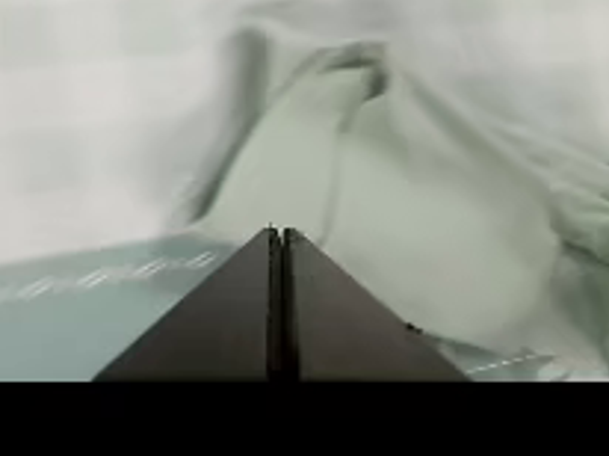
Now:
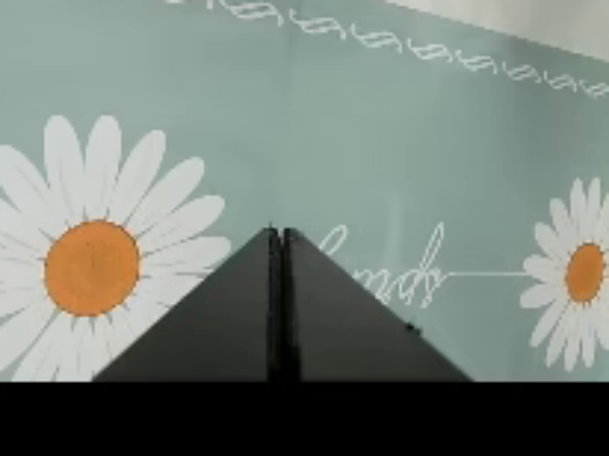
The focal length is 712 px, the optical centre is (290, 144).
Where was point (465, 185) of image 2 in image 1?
[458, 310]
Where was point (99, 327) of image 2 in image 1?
out of view
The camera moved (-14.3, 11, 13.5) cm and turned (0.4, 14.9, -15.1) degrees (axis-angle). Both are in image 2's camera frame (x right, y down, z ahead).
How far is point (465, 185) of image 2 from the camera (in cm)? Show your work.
Match in image 1: (458, 310)
Lens distortion: small
Without the rotation = (458, 310) rotated by (-0.4, -14.9, 15.1) degrees = (224, 325)
Disparity in x = 224 - 465 = -241 px
Pixels from centre = 224 - 290 = -66 px
Depth = (focal length * move right - pixels from centre * move ahead) / disparity = (712 * (-14.3) - (-66) * 13.5) / (-241) = (-10181.6 - (-891)) / (-241) = -9290.6 / (-241) = 38.6 cm
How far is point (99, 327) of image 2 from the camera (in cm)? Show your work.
Match in image 1: out of view, so can't triangulate
Depth ~ 28.1 cm
